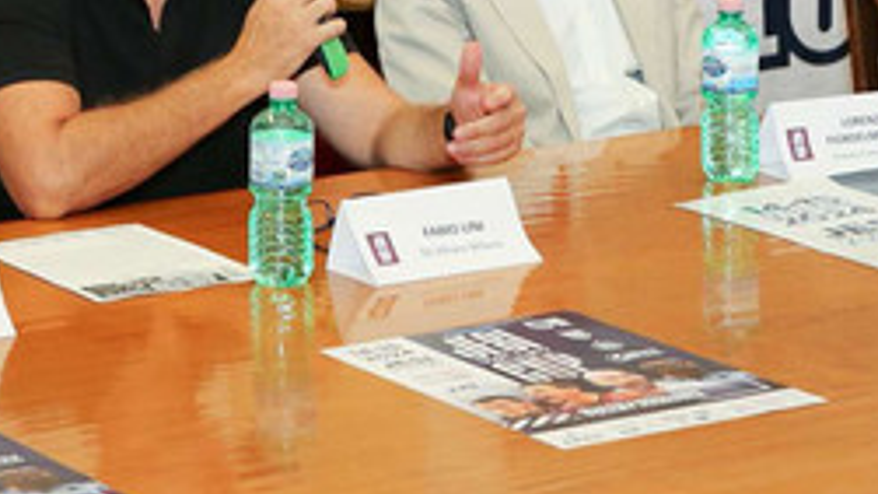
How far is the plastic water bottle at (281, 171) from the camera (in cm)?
277.5
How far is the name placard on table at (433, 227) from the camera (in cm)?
280.9
